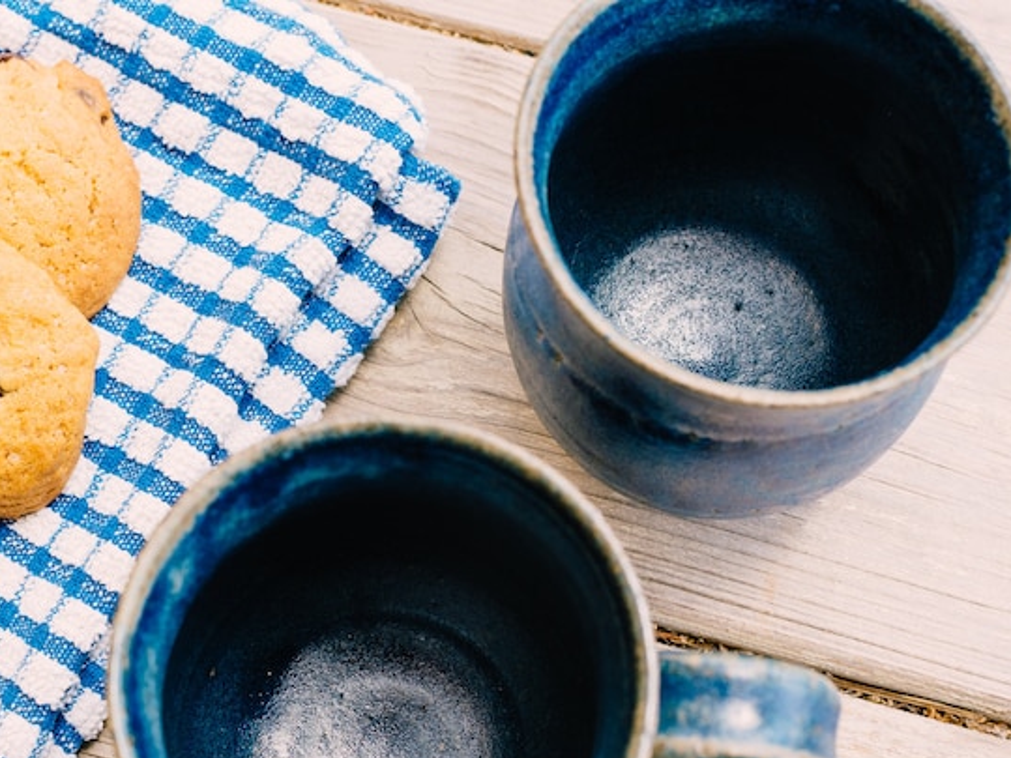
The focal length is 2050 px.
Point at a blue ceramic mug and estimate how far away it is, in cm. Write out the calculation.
Pixel: (424, 697)
Edges: (115, 652), (834, 753)
Apparent span = √((834 − 115)² + (753 − 652)²) = 726 px
Physical span ≈ 13.2 cm
Distance from the camera = focal length × physical span ÷ apparent span = 2050 × 13.2 ÷ 726 = 37.3 cm
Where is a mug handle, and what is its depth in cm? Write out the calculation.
Pixel: (740, 738)
Edges: (652, 755), (837, 723)
Apparent span = √((837 − 652)² + (755 − 723)²) = 188 px
Physical span ≈ 2.9 cm
Distance from the camera = focal length × physical span ÷ apparent span = 2050 × 2.9 ÷ 188 = 31.6 cm
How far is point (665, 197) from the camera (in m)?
0.421
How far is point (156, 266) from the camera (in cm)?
44.0
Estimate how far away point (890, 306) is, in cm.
40.3
